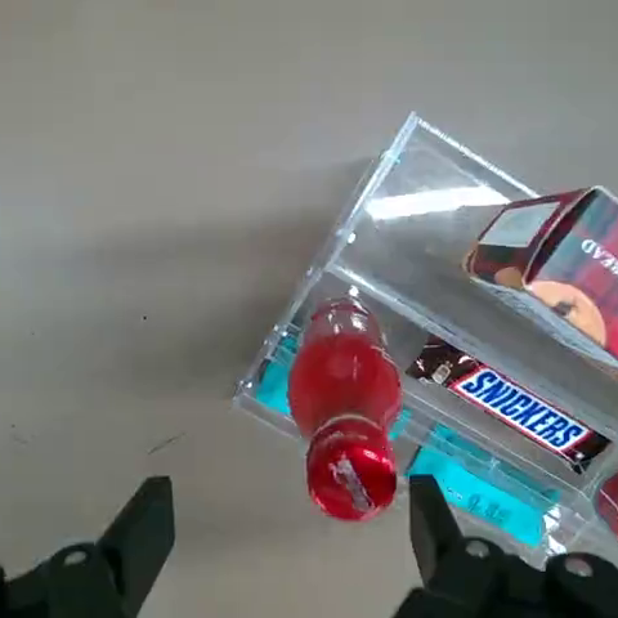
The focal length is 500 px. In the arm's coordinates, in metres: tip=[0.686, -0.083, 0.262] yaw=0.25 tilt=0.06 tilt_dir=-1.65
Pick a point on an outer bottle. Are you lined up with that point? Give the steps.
Outer bottle: pixel (344, 374)
Going straight down, the gripper lands at: (302, 434)
Error right in the picture ~ 0.017 m
Error up in the picture ~ 0.022 m
Picture right, in the arm's axes = (cos(yaw), sin(yaw)) = (cos(0.25), sin(0.25)) = (0.969, 0.247)
Picture up, in the arm's axes = (-sin(yaw), cos(yaw)) = (-0.247, 0.969)
Move = error right * picture right + error up * picture up = 0.017 * (0.969, 0.247) + 0.022 * (-0.247, 0.969) = (0.011, 0.026) m
New position = tip + move = (0.686, -0.083) + (0.011, 0.026) = (0.697, -0.057) m
Length of the move = sqrt(0.011**2 + 0.026**2) = 0.028 m
Lined up (within 0.02 m)? 0.028 >= 0.02, so no
